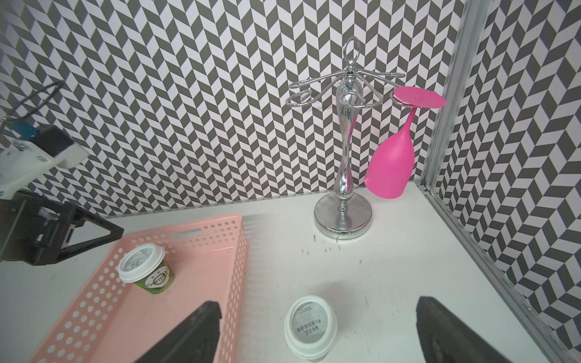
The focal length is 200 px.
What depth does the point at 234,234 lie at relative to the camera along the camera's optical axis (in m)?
0.457

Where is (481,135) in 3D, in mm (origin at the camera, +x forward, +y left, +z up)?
(448, -391, 114)

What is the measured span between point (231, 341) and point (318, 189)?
15.93 inches

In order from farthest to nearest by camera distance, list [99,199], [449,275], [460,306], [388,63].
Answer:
1. [99,199]
2. [388,63]
3. [449,275]
4. [460,306]

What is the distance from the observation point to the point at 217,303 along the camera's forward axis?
0.302 ft

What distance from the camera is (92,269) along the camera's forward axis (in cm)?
45.6

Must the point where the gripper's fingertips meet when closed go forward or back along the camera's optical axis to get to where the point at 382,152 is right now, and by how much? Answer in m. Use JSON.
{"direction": "forward", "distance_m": 0.269}

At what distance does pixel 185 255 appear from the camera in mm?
461

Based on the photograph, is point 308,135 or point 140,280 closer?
point 140,280

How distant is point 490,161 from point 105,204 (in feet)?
3.316

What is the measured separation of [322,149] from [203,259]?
0.380 metres

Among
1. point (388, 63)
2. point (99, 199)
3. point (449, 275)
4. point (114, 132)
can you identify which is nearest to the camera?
point (449, 275)

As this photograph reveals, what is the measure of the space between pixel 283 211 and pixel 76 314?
0.410 metres

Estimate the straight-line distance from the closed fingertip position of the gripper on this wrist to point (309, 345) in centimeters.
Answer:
20.9

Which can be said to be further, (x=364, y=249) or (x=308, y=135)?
(x=308, y=135)

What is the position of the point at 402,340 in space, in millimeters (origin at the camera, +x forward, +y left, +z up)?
(314, -151, -217)

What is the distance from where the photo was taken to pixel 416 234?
46.2cm

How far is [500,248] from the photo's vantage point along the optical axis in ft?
1.411

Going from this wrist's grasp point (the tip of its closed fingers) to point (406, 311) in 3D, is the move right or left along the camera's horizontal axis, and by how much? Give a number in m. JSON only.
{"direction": "right", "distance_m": 0.168}

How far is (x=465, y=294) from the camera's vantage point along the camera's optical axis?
0.359 meters

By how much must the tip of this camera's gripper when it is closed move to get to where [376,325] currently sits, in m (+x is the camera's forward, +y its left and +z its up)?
(0.237, -0.113, -0.156)

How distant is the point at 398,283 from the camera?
0.383 m

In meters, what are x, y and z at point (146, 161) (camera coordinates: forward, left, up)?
(0.538, 0.418, 0.070)

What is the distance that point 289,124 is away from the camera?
50.3 centimetres

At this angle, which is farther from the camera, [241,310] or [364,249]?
[364,249]

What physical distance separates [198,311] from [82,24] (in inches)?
22.98

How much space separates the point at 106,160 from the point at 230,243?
40.2 centimetres
